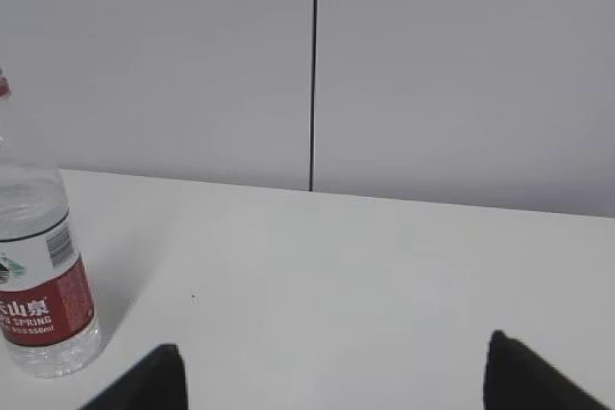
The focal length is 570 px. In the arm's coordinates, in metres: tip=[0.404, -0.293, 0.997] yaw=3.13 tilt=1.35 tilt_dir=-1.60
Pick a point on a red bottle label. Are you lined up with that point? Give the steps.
Red bottle label: pixel (34, 277)
Spot straight below the gripper: below the picture
Offset right in the picture: about -0.173 m
Offset up in the picture: about 0.204 m
Picture right, in the arm's axes = (cos(yaw), sin(yaw)) = (cos(3.13), sin(3.13)) = (-1.000, 0.012)
Picture up, in the arm's axes = (-sin(yaw), cos(yaw)) = (-0.012, -1.000)
Move = offset right * picture right + offset up * picture up = -0.173 * (-1.000, 0.012) + 0.204 * (-0.012, -1.000) = (0.171, -0.206) m
Target = tip + move = (0.404, -0.293) + (0.171, -0.206) = (0.575, -0.499) m
Length of the move = sqrt(0.171^2 + (-0.206)^2) = 0.268 m
Lined up (within 0.02 m)? 0.268 >= 0.02, so no
